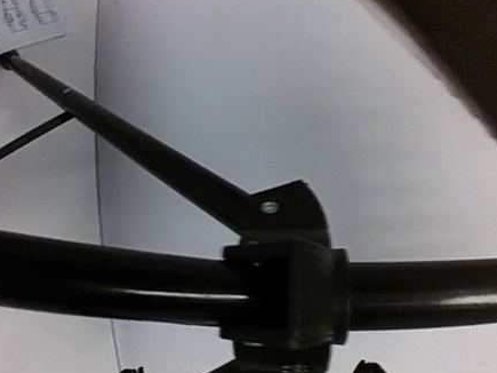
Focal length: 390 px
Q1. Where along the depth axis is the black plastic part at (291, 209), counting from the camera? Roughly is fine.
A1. about 114 millimetres

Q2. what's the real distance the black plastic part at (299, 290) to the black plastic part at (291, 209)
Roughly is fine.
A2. about 42 millimetres

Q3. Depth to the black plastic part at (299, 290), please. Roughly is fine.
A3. about 74 millimetres

